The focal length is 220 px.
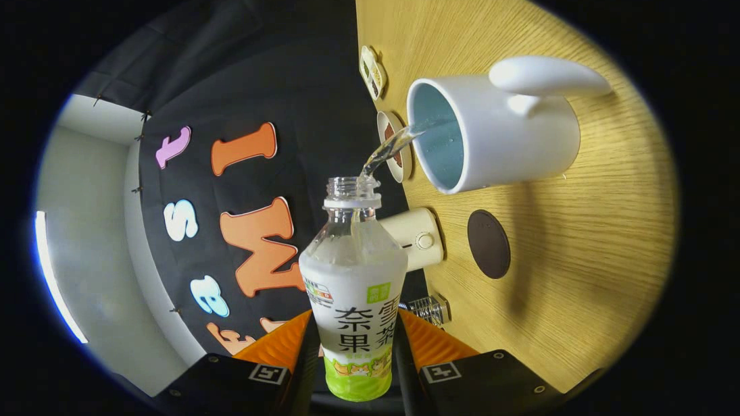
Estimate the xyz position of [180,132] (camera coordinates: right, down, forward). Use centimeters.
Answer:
(-93.7, -46.2, 73.7)

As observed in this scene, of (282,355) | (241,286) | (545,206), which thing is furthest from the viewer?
(241,286)

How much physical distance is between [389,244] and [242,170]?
2.610 ft

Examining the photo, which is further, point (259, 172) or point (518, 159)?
point (259, 172)

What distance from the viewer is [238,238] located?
0.697 meters

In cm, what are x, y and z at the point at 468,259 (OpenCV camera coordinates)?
(15.1, 8.8, 30.6)

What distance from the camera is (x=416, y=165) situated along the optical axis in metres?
0.447

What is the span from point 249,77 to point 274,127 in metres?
0.408

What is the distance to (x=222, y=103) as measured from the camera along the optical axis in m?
0.730

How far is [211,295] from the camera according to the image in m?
0.712

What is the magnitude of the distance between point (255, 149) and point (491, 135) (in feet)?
2.688

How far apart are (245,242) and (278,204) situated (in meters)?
0.205

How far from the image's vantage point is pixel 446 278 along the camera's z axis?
424mm

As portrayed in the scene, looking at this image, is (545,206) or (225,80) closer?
(545,206)

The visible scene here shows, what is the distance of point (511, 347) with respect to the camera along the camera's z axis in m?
0.178

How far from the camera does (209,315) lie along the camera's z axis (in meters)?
0.715

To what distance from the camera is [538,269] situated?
0.147 metres
